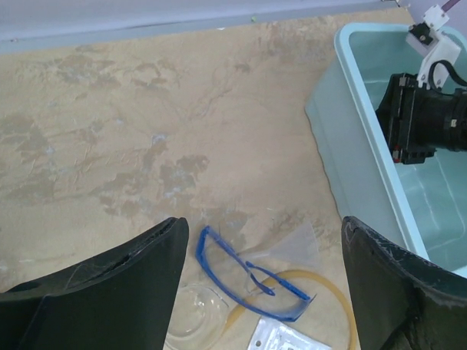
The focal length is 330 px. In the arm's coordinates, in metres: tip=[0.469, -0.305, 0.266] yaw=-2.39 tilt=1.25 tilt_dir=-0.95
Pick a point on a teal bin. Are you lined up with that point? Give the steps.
Teal bin: at (453, 206)
Where the gripper would land, going straight down: (193, 273)
Error right in the picture ≈ 0.362 m
Error up in the picture ≈ 0.103 m
Picture right, in the arm's axes = (cos(yaw), sin(yaw)) = (cos(-2.39), sin(-2.39)) = (-0.731, -0.683)
Picture up, in the arm's axes = (-sin(yaw), cos(yaw)) = (0.683, -0.731)
Move = error right * picture right + error up * picture up = 0.362 * (-0.731, -0.683) + 0.103 * (0.683, -0.731) = (-0.194, -0.323) m
New position = tip + move = (0.469, -0.305) + (-0.194, -0.323) = (0.275, -0.628) m
Distance to move = sqrt((-0.194)^2 + (-0.323)^2) = 0.377 m
Lined up (within 0.02 m)? 0.377 >= 0.02, so no
